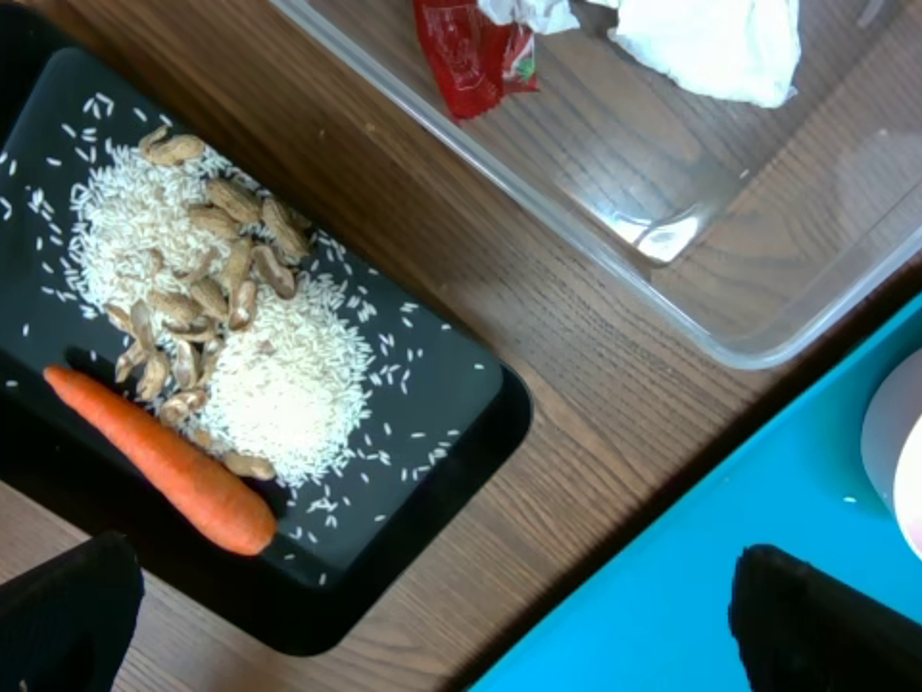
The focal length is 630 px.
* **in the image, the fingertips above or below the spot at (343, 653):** Above.
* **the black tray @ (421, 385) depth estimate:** 11.9 inches.
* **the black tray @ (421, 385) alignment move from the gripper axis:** 0.3 inches left / 3.1 inches down.
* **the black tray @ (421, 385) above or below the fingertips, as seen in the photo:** Above.
